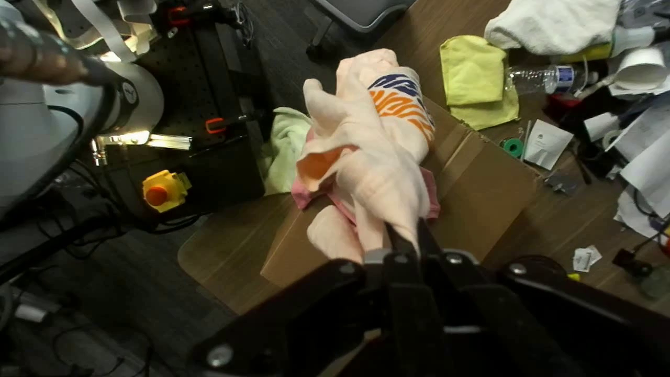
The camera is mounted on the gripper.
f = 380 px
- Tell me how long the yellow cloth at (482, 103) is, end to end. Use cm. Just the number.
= 22.4
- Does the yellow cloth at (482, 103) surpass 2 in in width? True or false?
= True.
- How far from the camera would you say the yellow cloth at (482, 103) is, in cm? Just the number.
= 92.7
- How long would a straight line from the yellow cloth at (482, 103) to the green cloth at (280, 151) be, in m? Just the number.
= 0.504
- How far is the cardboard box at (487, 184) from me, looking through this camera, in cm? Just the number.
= 71.4
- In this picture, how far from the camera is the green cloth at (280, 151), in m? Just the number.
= 0.946
